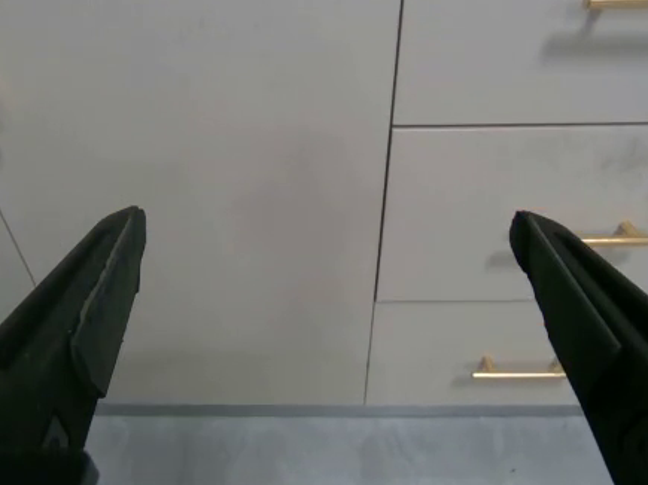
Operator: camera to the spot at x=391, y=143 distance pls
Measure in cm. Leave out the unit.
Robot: 42.4
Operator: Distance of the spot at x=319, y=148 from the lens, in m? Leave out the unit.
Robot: 0.426
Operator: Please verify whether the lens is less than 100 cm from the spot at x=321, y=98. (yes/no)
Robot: Yes.
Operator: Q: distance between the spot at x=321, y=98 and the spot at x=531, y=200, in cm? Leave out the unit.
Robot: 22.1
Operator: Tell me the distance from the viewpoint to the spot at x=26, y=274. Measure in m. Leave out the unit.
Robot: 0.535
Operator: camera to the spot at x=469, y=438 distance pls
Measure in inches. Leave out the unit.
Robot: 29.0
